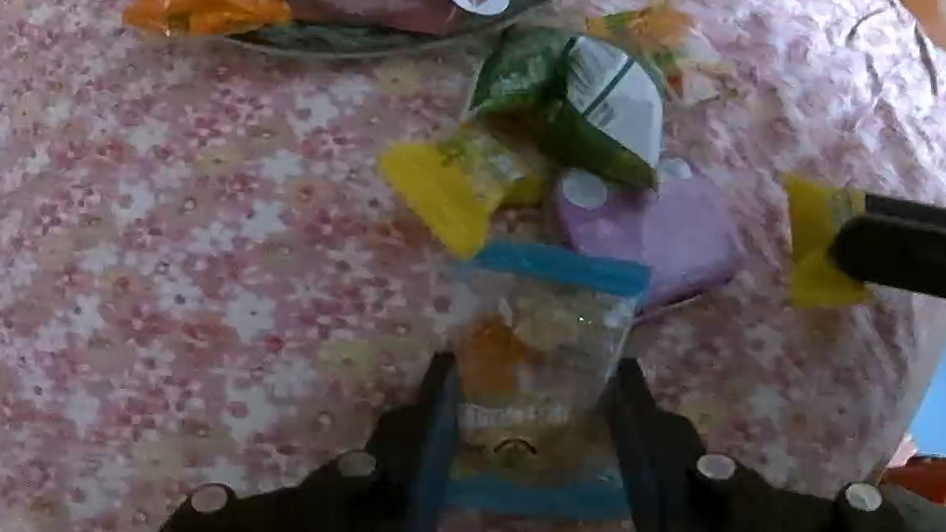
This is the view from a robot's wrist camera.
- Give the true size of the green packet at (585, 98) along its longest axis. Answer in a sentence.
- The actual length of the green packet at (585, 98) is close to 55 mm.
